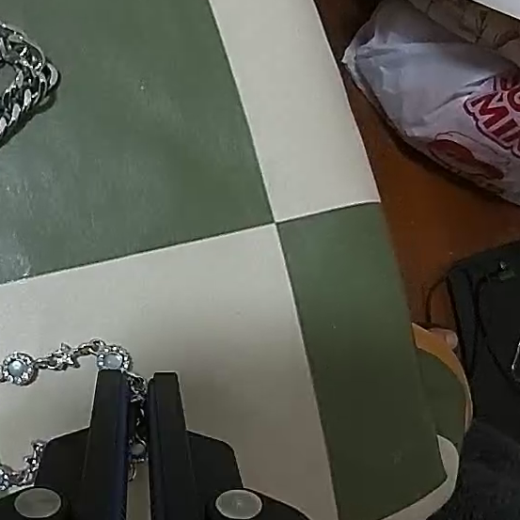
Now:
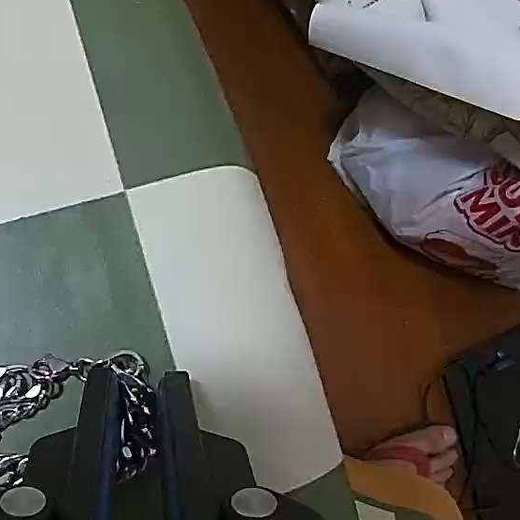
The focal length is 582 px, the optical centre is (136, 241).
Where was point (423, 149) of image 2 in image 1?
[436, 54]
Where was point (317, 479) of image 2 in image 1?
[363, 207]
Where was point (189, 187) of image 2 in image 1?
out of view
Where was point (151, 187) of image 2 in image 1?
out of view
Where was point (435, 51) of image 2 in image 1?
out of view
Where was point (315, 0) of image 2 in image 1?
out of view
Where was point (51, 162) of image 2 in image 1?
out of view
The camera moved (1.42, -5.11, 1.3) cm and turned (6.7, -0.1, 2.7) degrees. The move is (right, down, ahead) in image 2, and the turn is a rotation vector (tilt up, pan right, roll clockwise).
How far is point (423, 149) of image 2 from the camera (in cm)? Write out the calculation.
Match in image 1: (436, 54)
Lens distortion: too large to triangulate
Depth by eye ≈ 49.8 cm
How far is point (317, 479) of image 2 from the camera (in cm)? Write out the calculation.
Match in image 1: (363, 207)
Lens distortion: too large to triangulate
Depth by eye ≈ 12.4 cm
